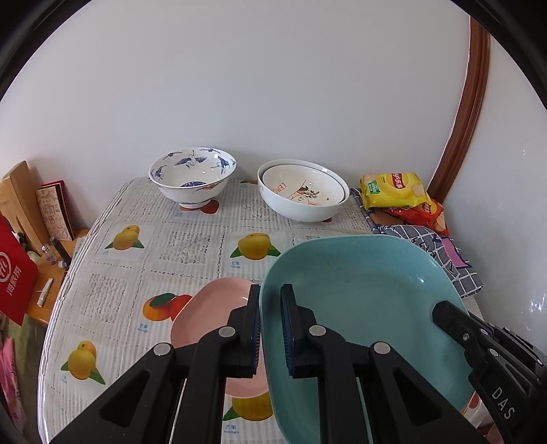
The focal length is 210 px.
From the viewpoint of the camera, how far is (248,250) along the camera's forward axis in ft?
1.134

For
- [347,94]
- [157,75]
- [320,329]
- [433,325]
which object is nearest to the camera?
[320,329]

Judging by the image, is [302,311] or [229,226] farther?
[229,226]

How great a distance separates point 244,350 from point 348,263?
10.9 cm

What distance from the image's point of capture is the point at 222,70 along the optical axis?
1.120 ft

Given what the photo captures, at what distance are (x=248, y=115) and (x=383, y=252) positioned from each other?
425 mm

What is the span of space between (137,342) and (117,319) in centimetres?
4.9

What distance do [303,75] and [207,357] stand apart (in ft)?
1.688

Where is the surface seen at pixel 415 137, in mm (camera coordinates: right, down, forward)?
(438, -301, 467)

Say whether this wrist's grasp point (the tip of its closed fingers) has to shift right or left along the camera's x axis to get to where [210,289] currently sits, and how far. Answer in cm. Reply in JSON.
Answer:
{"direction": "left", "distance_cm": 7.8}

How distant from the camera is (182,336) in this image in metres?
0.220

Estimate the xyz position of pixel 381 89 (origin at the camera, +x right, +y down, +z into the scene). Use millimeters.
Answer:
(281, -375, 379)

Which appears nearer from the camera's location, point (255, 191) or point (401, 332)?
point (401, 332)

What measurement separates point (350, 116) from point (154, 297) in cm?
56.4

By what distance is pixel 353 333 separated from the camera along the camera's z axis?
0.412ft

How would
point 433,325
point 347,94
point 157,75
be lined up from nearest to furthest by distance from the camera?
point 433,325, point 157,75, point 347,94

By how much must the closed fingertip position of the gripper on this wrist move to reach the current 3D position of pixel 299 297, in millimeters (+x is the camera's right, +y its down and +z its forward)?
(20, 5, 6)

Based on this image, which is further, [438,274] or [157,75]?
[157,75]

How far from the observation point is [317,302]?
5.40 inches

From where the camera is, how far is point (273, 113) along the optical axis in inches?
16.73

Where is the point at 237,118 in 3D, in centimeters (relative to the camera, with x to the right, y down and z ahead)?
(-7.5, -27.5, 42.6)

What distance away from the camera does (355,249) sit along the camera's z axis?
150 millimetres

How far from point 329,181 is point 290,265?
0.385 meters

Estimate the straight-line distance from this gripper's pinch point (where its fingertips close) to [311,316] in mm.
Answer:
44

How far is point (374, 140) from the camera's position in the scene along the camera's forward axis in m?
0.480

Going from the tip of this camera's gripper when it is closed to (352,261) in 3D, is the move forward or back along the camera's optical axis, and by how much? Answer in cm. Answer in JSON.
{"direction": "forward", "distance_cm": 2.2}

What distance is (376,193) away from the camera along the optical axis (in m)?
0.446
